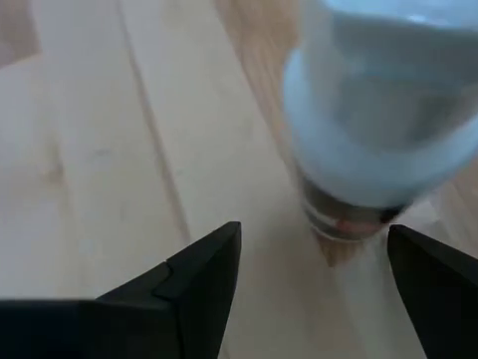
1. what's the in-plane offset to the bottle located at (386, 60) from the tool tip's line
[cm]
right 0.4 cm and up 5.6 cm
